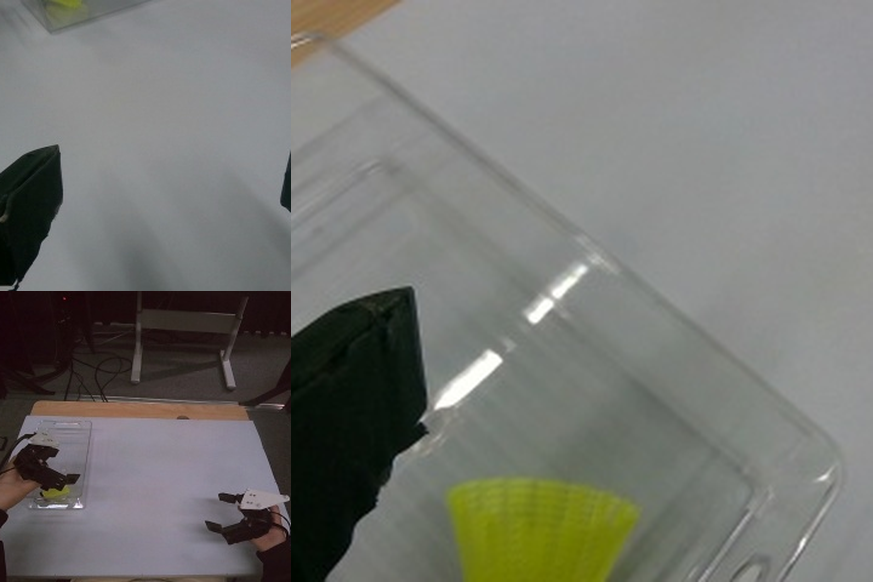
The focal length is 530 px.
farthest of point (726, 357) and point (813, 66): point (813, 66)
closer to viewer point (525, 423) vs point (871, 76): point (525, 423)
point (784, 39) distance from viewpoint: 31.3cm
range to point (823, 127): 28.5cm
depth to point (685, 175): 27.5cm
